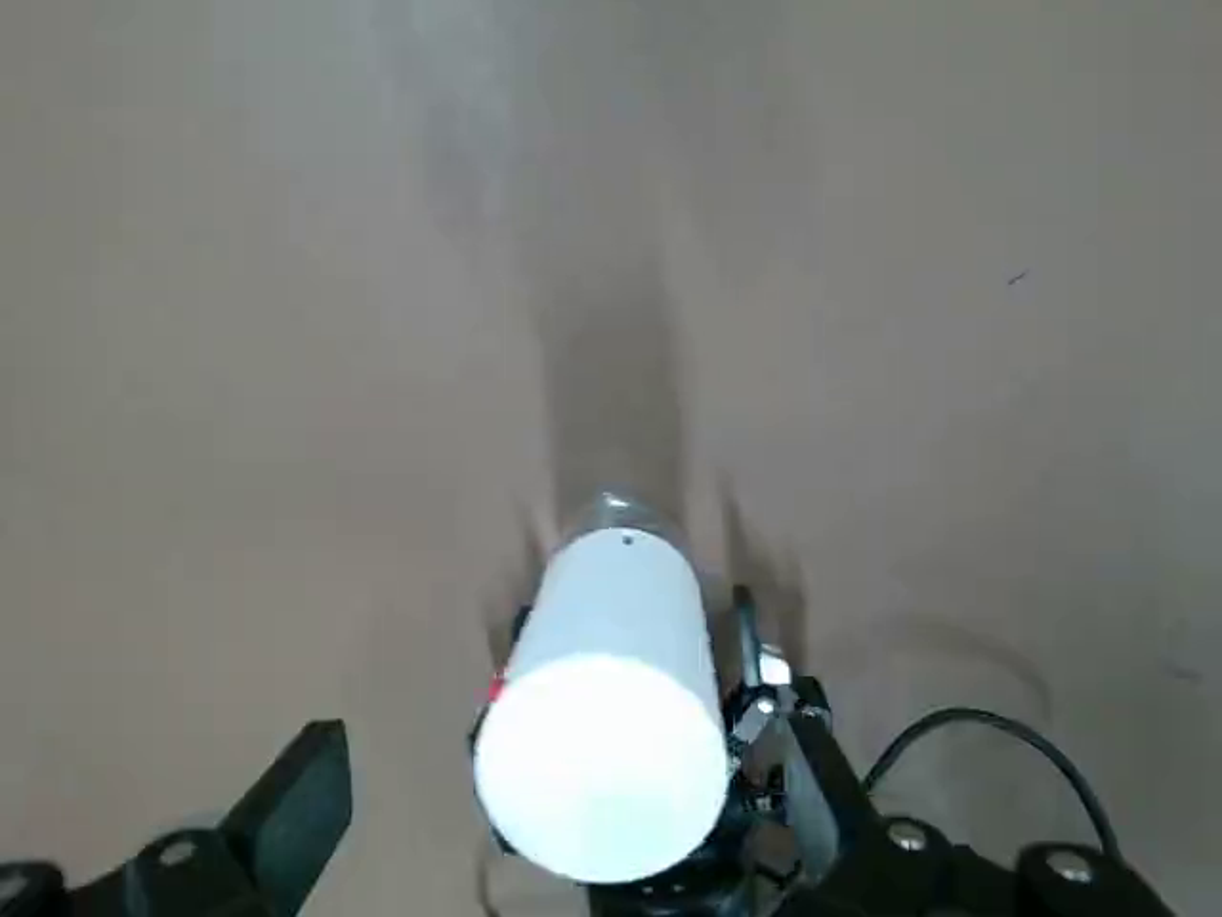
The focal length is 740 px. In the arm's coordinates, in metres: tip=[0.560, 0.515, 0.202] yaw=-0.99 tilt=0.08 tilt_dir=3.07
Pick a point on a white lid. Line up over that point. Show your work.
White lid: pixel (606, 728)
Where the gripper would land: (575, 706)
Gap right in the picture ≈ 0.008 m
Gap up in the picture ≈ -0.005 m
Picture right, in the arm's axes = (cos(yaw), sin(yaw)) = (cos(-0.99), sin(-0.99)) = (0.549, -0.836)
Picture up, in the arm's axes = (-sin(yaw), cos(yaw)) = (0.836, 0.549)
Move = gap right × picture right + gap up × picture up = 0.008 × (0.549, -0.836) + (-0.005) × (0.836, 0.549) = (0.000, -0.009) m
Goal = tip + move = (0.560, 0.515) + (0.000, -0.009) = (0.560, 0.506) m
Length of the move = √(0.000² + (-0.009)²) = 0.009 m
Already lined up (within 0.02 m)? 0.009 < 0.02, so yes
